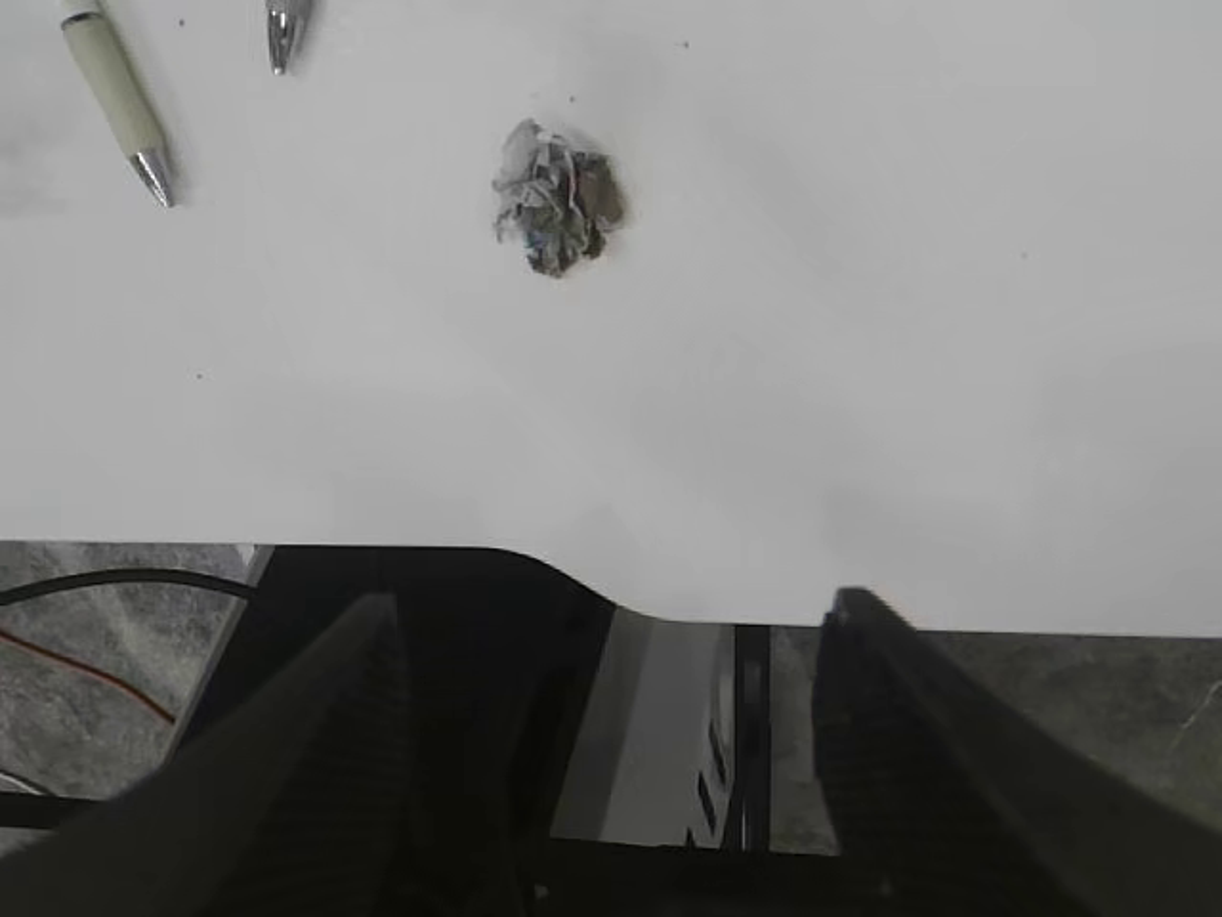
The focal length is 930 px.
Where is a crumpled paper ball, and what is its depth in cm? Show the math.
Pixel: (556, 201)
Edges: (495, 177), (610, 233)
Size in pixels = √((610 − 495)² + (233 − 177)²) = 128 px
True size ≈ 3.6 cm
Distance from the camera = focal length × true size / size in pixels = 930 × 3.6 / 128 = 26.2 cm
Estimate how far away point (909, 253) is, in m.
0.258
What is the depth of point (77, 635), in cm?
120.3
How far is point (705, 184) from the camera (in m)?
0.261
